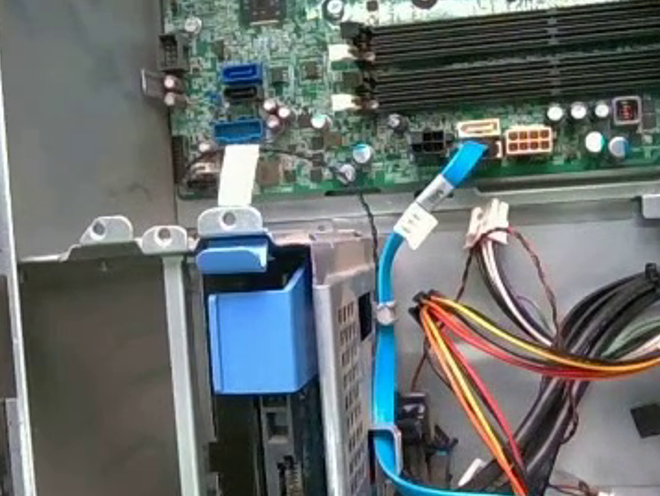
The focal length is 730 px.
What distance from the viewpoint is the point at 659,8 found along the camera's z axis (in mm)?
288

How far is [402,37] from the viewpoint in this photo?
312 millimetres

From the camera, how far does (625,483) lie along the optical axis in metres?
0.32

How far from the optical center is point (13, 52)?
0.24m

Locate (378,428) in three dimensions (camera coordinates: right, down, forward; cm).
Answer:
(1.7, 6.2, 25.0)

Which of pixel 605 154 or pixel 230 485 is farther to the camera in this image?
pixel 605 154

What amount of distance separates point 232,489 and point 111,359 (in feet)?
0.35

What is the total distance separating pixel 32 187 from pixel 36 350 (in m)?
0.05

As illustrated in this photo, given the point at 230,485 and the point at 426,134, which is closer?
the point at 230,485

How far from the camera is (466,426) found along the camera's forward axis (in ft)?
1.09

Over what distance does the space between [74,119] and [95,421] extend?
110 mm

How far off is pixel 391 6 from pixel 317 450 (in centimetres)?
20.2

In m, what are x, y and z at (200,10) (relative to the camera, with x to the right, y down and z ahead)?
(-0.058, -0.108, 0.335)

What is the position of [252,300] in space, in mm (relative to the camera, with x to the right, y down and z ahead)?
(-20, 13, 187)

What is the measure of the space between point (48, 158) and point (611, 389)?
249 mm

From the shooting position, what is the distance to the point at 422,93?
31.0cm

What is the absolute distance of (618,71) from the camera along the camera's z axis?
0.29 m

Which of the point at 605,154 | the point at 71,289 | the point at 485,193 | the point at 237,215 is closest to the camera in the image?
the point at 237,215

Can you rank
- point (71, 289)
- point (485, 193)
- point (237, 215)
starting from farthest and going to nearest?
point (485, 193), point (71, 289), point (237, 215)

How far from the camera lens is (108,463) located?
0.885ft

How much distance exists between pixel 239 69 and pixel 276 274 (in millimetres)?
161

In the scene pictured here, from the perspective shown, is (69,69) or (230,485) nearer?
(230,485)

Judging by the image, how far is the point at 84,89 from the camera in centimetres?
27.9
